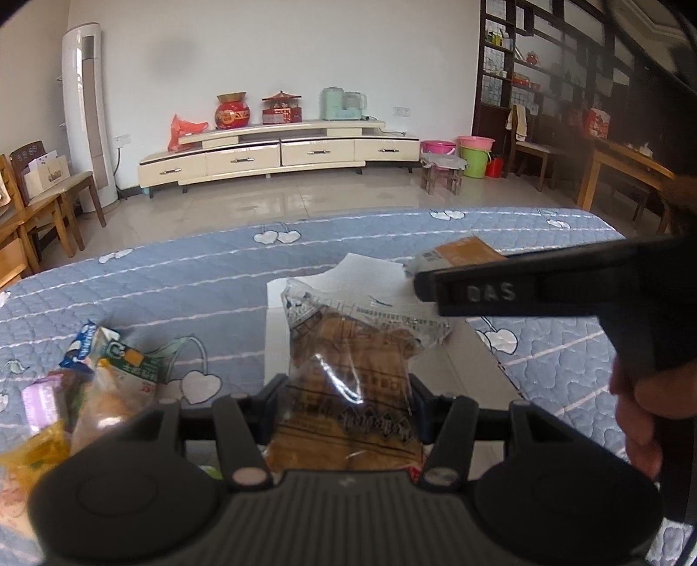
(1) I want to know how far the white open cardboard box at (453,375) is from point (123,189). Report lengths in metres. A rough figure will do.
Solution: 3.2 m
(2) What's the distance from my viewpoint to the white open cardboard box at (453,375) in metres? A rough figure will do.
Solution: 0.3 m
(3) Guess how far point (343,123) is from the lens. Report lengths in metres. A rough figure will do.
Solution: 2.3 m
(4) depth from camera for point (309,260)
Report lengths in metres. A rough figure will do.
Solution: 0.5 m
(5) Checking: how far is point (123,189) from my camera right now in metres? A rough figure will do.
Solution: 2.4 m
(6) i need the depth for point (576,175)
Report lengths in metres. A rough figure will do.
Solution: 2.8 m
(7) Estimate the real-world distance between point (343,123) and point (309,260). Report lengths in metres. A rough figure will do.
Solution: 2.3 m
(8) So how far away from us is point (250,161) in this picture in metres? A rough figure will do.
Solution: 2.3 m
